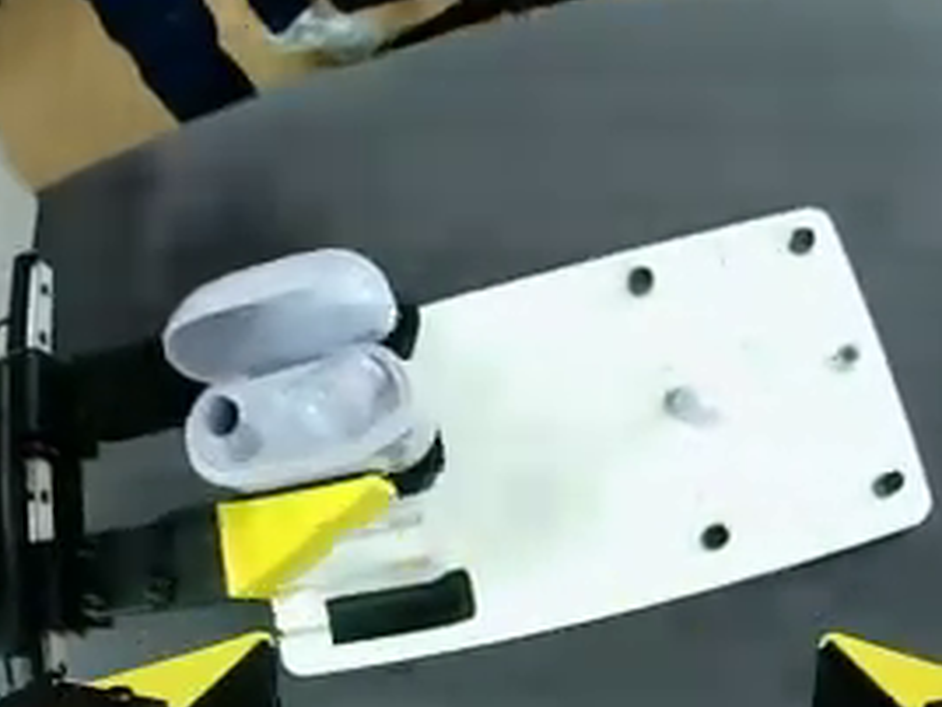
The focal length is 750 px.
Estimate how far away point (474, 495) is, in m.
0.320
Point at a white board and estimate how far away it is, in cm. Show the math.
Position in the image: (618, 418)
Opposite edges: (529, 277), (616, 612)
Size in the image = √((616 - 529)² + (612 - 277)²) = 346 px
Physical size ≈ 15.8 cm
Depth = focal length · physical size / size in the image = 750 · 15.8 / 346 = 34.2 cm
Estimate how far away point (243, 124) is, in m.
0.412
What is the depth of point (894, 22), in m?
0.386
